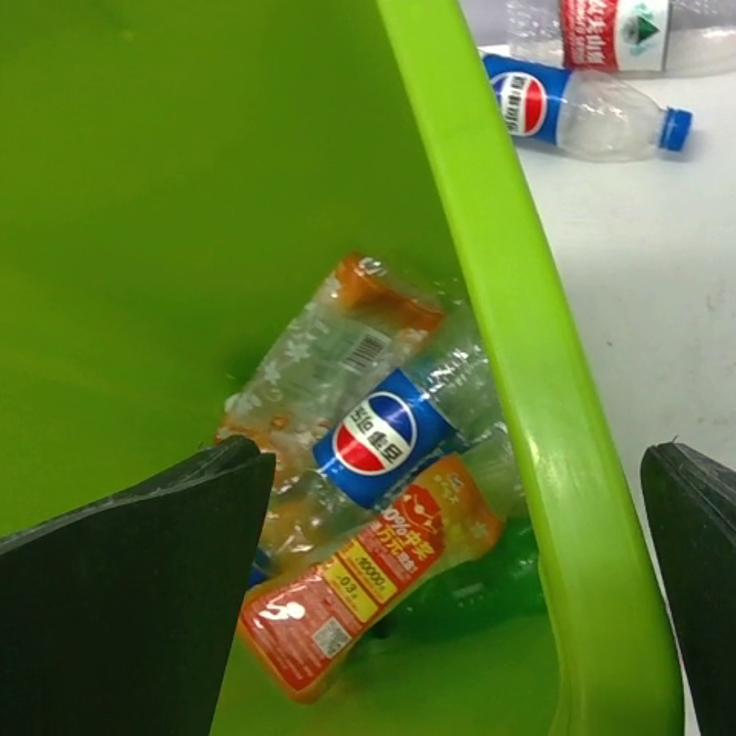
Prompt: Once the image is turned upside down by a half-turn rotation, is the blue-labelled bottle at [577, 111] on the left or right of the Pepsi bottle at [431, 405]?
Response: left

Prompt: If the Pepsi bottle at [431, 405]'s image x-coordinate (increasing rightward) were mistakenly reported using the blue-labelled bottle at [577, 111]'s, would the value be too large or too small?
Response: too large

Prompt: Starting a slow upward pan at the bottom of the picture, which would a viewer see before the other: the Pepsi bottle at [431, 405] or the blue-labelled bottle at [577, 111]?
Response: the Pepsi bottle

